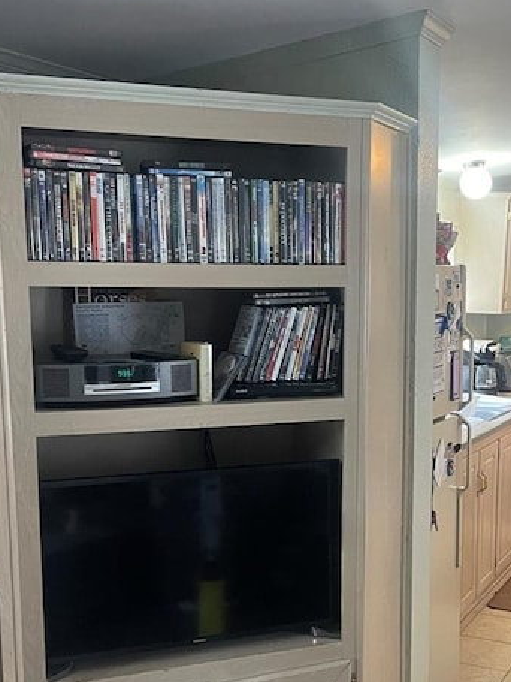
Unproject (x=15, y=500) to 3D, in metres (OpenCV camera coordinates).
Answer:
(-0.56, 0.38, 2.15)

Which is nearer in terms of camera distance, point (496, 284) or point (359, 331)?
point (359, 331)

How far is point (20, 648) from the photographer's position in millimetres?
2171

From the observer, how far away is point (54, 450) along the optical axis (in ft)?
8.44

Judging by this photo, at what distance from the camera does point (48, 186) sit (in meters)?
2.19

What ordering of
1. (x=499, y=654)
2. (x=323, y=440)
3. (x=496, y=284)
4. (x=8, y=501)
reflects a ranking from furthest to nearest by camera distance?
(x=496, y=284) → (x=499, y=654) → (x=323, y=440) → (x=8, y=501)

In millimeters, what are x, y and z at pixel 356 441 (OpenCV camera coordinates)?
(274, 274, 2419)

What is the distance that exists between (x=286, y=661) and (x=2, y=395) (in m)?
1.02

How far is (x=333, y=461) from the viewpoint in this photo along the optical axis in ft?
7.95

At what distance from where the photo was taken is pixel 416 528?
2714 millimetres

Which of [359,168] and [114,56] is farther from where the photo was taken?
[114,56]

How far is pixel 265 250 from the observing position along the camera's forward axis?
237 centimetres

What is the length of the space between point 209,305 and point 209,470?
0.63 metres

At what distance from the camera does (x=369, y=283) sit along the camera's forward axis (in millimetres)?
2403

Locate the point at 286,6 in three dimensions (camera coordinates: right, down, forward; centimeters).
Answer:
(9, -87, 246)

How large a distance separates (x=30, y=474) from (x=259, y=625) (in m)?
0.75

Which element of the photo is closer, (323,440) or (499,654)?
(323,440)

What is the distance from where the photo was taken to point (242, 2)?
7.95ft

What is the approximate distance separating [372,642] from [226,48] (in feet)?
6.04

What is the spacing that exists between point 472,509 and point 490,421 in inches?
21.4

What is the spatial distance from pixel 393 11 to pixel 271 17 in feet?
1.09

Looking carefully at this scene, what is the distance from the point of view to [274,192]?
238 cm

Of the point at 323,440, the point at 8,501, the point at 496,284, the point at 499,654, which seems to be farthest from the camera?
the point at 496,284
